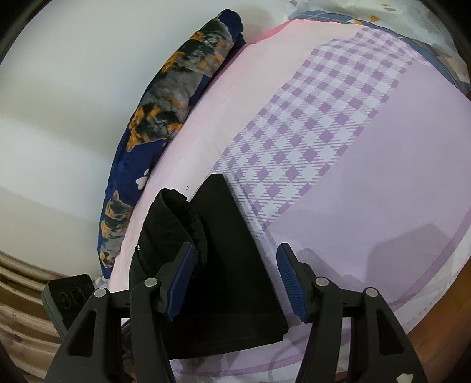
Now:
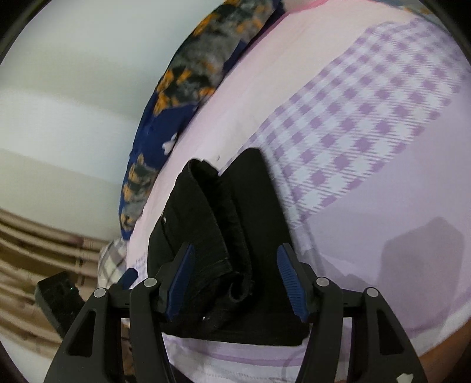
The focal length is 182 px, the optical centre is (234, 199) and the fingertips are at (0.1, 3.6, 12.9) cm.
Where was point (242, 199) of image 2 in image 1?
[210, 220]
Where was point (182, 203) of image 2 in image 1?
[156, 231]
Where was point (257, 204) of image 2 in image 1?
[223, 222]
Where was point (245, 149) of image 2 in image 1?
[210, 175]
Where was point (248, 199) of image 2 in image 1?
[215, 219]
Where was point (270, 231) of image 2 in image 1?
[237, 243]
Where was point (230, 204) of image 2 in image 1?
[198, 225]
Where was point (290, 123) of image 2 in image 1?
[247, 148]
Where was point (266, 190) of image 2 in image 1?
[231, 209]
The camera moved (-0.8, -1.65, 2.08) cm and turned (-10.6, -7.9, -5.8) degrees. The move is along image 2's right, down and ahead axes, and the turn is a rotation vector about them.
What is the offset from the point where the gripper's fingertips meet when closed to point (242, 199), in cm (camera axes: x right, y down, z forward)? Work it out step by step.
Match in image 1: (210, 220)
Lens distortion: small
Corrected for the turn = (210, 220) rotated by (10.6, 7.9, 5.8) degrees = (235, 185)
Disparity in y = 185 - 199 = -14 px
Pixels from centre = 185 - 199 = -14 px
Depth = (focal length * move down - pixels from centre * move ahead) / disparity = (182 * (-1.65) - (-14) * 2.08) / (-14) = (-300.3 - (-29.12)) / (-14) = -271.18 / (-14) = 19.4 cm
Right of the camera = (x - centre x) * depth / focal length = (242 - 234) * 19.4 / 182 = 0.9 cm
Down from the camera = (y - centre y) * depth / focal length = (199 - 199) * 19.4 / 182 = 0.0 cm
Offset = (right, down, depth) - fingertips = (0.9, 0.0, 19.4) - (0.1, 3.6, 12.9) = (0.8, -3.6, 6.5) cm
If I closed now, would that point be between the fingertips? no
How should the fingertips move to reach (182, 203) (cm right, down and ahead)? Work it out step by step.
Match in image 1: (156, 231)
Lens distortion: too large to triangulate
Depth ~ 21.2 cm
Right of the camera ~ -6.2 cm
Down from the camera ~ 0.4 cm
Offset = (right, down, depth) - fingertips = (-6.2, 0.4, 21.2) - (0.1, 3.6, 12.9) = (-6.3, -3.2, 8.3) cm
If I closed now, would that point be between the fingertips? no
